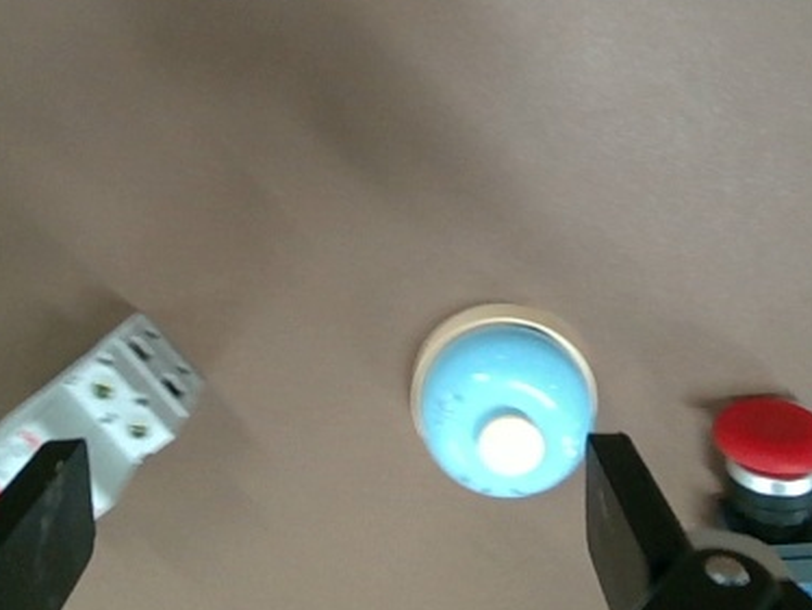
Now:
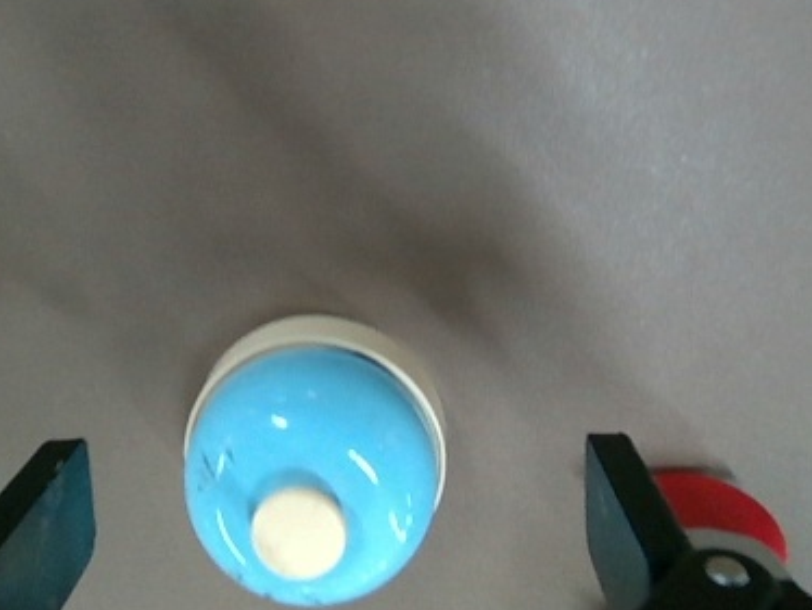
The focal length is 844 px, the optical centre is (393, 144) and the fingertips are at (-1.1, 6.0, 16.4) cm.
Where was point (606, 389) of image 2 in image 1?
[700, 341]
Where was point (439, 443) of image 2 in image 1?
[588, 383]
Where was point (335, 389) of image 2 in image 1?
[517, 352]
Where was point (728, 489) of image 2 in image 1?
[792, 408]
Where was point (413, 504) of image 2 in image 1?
[580, 423]
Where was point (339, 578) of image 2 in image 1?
[537, 474]
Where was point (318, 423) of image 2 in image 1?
[510, 375]
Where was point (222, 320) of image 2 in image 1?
[426, 309]
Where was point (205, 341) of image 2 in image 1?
[416, 325]
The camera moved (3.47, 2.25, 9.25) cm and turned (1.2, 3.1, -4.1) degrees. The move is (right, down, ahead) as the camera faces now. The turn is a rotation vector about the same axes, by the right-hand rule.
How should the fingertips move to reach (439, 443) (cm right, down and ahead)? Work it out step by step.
Same point in image 1: (588, 383)
Lens distortion: small
With the camera's turn undone = (588, 383) rotated by (-1.2, -3.1, 4.1) degrees = (523, 411)
Disparity in x = 523 - 439 = 84 px
Pixels from centre = 523 - 393 = 130 px
Depth = (focal length * move right - pixels from centre * move ahead) / disparity = (844 * 3.47 - 130 * 9.25) / 84 = (2928.68 - 1202.5) / 84 = 1726.18 / 84 = 20.5 cm
Right of the camera = (x - centre x) * depth / focal length = (439 - 393) * 20.5 / 844 = 1.1 cm
Down from the camera = (y - centre y) * depth / focal length = (443 - 144) * 20.5 / 844 = 7.3 cm
From the fingertips = (right, down, depth) - fingertips = (1.1, 7.3, 20.5) - (-1.1, 6.0, 16.4) = (2.2, 1.3, 4.1) cm
Would closing now pinch that exact spot? no
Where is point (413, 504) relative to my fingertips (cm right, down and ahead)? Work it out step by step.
Same point in image 1: (580, 423)
Lens distortion: small
With the camera's turn undone = (580, 423) rotated by (-1.2, -3.1, 4.1) degrees = (513, 451)
Disparity in x = 513 - 413 = 100 px
Pixels from centre = 513 - 393 = 120 px
Depth = (focal length * move right - pixels from centre * move ahead) / disparity = (844 * 3.47 - 120 * 9.25) / 100 = (2928.68 - 1110) / 100 = 1818.68 / 100 = 18.2 cm
Right of the camera = (x - centre x) * depth / focal length = (413 - 393) * 18.2 / 844 = 0.4 cm
Down from the camera = (y - centre y) * depth / focal length = (504 - 144) * 18.2 / 844 = 7.8 cm
From the fingertips = (right, down, depth) - fingertips = (0.4, 7.8, 18.2) - (-1.1, 6.0, 16.4) = (1.5, 1.8, 1.8) cm
Would closing now pinch that exact spot? no
